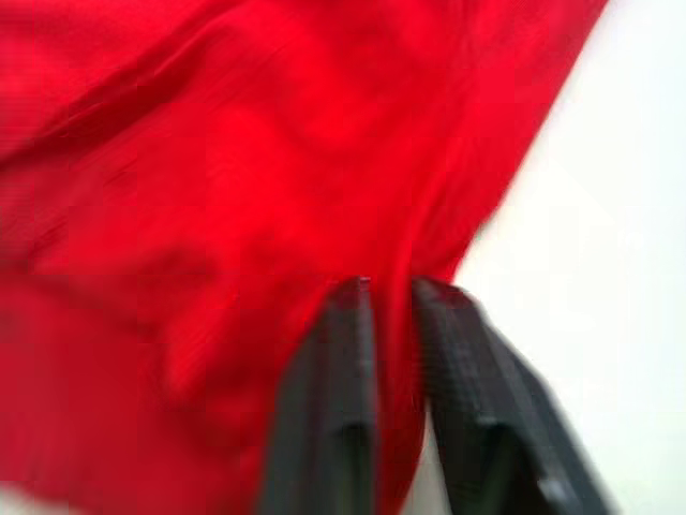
Prompt: Does the camera see the spot at pixel 510,388 from a shorter distance than the spot at pixel 450,290?
(A) No
(B) Yes
Response: (B)

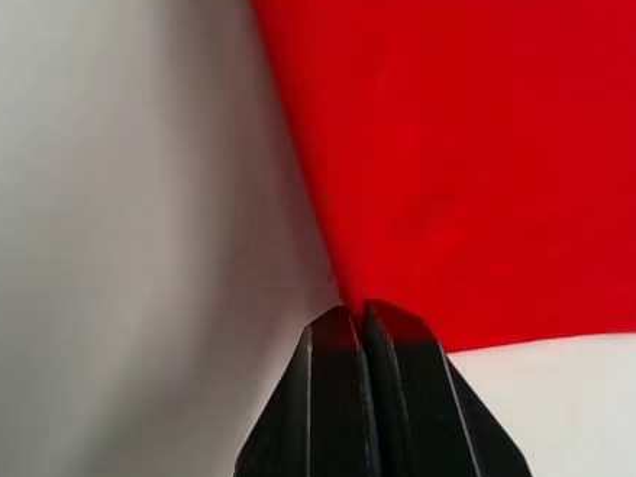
Prompt: Does the camera see the spot at pixel 348,239 from a shorter distance than the spot at pixel 370,416?
(A) Yes
(B) No
Response: (B)

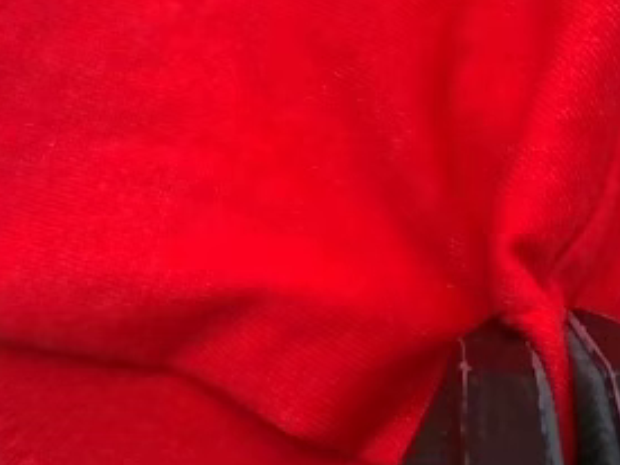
Prompt: Does the camera see the spot at pixel 99,369 from a shorter distance than the spot at pixel 515,427?
(A) No
(B) Yes
Response: (A)

